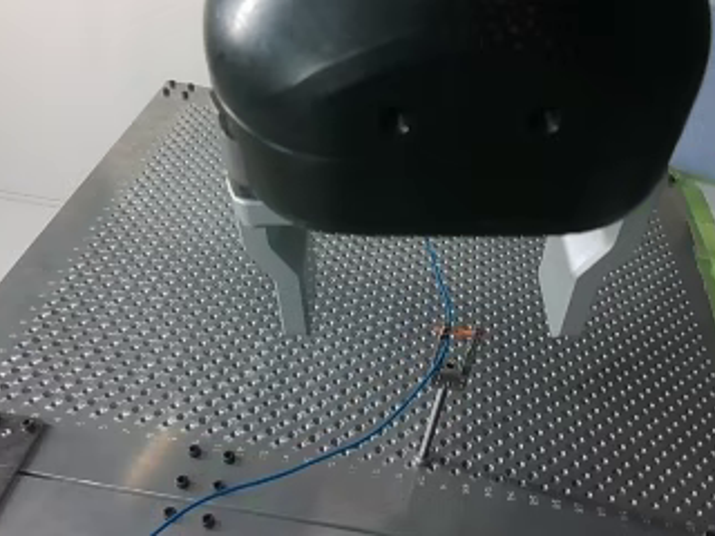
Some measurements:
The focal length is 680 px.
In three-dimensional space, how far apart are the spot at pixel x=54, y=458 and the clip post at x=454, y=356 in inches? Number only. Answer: 13.4
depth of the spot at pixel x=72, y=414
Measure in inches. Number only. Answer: 23.8
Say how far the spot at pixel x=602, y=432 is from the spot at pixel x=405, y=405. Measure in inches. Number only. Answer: 7.6
